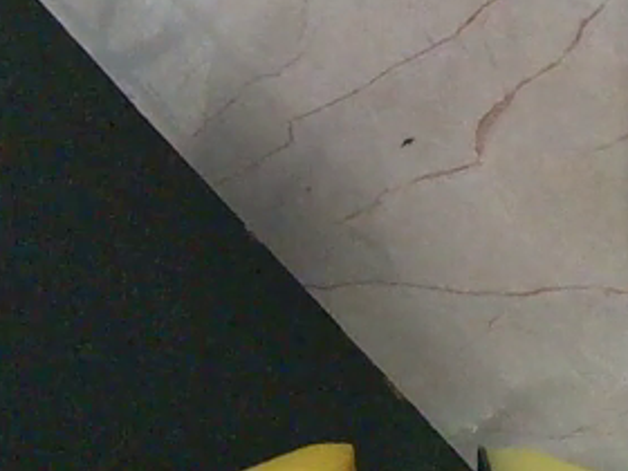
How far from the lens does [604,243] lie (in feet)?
0.354

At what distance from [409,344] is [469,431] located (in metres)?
0.019

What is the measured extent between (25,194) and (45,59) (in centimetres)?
2.3

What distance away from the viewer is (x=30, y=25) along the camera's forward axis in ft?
0.400

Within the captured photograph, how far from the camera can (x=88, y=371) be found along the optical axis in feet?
0.319

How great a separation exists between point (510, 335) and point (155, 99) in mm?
74

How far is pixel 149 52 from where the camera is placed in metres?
0.150

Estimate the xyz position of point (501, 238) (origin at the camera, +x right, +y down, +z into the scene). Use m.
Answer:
(0.026, 0.000, 0.120)

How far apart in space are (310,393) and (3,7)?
0.067 metres

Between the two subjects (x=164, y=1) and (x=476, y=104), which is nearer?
(x=476, y=104)

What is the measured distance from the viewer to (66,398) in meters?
0.094

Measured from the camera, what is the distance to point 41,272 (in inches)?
3.98

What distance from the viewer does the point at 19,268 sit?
0.100 m

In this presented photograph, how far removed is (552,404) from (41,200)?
78mm

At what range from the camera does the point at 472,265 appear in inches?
4.99

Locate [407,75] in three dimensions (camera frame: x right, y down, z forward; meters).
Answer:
(0.012, -0.021, 0.114)

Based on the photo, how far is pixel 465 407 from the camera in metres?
0.147

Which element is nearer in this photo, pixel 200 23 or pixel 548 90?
pixel 548 90

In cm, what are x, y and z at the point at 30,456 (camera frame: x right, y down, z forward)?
(-2.7, 2.1, 8.9)
